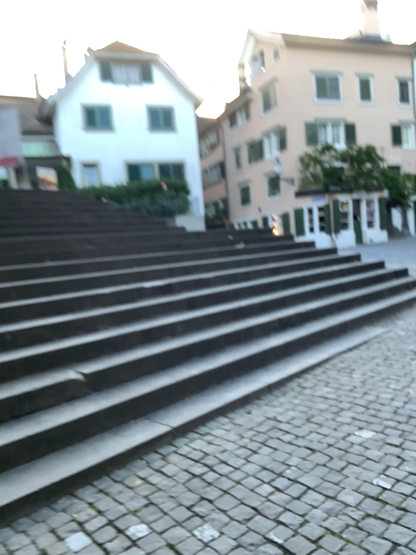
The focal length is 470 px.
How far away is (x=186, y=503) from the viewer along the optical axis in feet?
7.35

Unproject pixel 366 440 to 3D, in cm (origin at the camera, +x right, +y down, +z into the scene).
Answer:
(93, 98, 273)

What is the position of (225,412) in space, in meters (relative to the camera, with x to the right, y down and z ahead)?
(0.13, 0.98, 3.27)

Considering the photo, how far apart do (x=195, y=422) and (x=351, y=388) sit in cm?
128

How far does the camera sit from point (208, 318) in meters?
4.73

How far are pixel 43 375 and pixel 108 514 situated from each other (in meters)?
1.28

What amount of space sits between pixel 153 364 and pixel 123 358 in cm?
26

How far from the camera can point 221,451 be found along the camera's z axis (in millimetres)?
2717

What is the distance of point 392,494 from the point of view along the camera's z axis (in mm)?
2205

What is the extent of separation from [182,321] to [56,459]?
6.92 feet

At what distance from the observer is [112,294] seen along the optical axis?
4.76m

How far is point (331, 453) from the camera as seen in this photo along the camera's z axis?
2598 millimetres

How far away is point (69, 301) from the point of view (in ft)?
14.1

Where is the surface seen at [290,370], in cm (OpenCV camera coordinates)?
(71, 84, 397)

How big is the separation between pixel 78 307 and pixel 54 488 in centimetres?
208

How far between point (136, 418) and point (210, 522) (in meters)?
1.11

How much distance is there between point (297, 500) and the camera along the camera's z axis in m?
2.20

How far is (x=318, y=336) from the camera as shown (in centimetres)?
493
